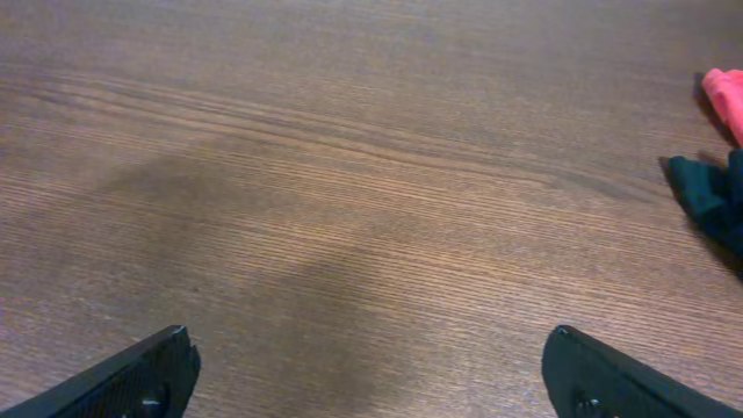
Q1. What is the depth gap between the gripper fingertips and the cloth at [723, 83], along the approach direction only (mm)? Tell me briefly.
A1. Looks like 237 millimetres.

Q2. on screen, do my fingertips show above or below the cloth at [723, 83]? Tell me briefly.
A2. In the photo, the fingertips are below the cloth at [723, 83].

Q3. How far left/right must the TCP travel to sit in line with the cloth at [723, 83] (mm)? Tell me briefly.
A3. Roughly 277 millimetres to the right for the cloth at [723, 83].

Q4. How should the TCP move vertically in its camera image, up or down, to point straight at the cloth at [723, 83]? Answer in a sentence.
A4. That's a move up.

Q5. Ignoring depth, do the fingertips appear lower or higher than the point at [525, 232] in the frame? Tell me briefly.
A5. The fingertips are lower in the frame.

